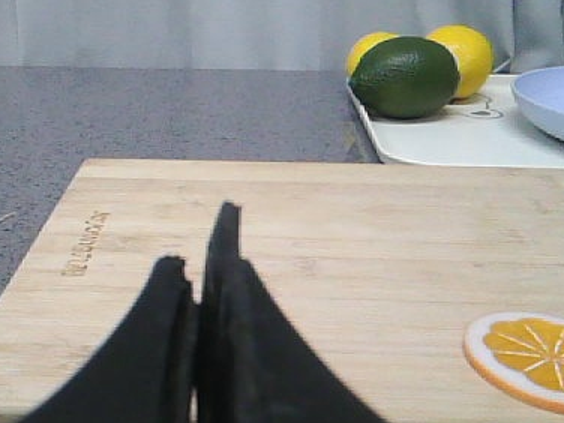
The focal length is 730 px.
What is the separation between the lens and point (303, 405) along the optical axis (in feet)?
0.256

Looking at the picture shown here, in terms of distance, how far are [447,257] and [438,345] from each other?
0.076 meters

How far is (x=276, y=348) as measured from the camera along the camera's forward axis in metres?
0.091

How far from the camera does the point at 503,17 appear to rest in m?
0.781

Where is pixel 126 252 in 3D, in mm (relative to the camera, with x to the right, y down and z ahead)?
(-72, 19, 338)

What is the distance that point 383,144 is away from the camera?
21.59 inches

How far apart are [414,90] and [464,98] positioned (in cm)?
11.6

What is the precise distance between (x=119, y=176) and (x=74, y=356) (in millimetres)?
181

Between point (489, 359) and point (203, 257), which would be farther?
point (203, 257)

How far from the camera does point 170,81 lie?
72.7cm

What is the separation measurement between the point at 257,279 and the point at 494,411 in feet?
0.541

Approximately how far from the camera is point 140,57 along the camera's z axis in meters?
0.771

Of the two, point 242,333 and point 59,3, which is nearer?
point 242,333

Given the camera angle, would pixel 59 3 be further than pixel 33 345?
Yes

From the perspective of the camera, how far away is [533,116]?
56.7 cm

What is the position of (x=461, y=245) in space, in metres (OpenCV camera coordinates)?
(0.085, 0.015, 0.365)

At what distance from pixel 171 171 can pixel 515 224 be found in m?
0.192

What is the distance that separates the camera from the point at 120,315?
28.8 cm

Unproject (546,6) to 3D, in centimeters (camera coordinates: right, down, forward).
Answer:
(27.3, -21.3, 78.2)

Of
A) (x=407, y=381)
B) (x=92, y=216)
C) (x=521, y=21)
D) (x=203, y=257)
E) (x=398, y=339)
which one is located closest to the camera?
(x=407, y=381)

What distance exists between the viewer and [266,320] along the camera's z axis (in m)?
0.099

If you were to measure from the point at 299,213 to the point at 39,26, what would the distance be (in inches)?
19.04

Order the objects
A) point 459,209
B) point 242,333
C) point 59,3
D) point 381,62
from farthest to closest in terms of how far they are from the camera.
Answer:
point 59,3
point 381,62
point 459,209
point 242,333
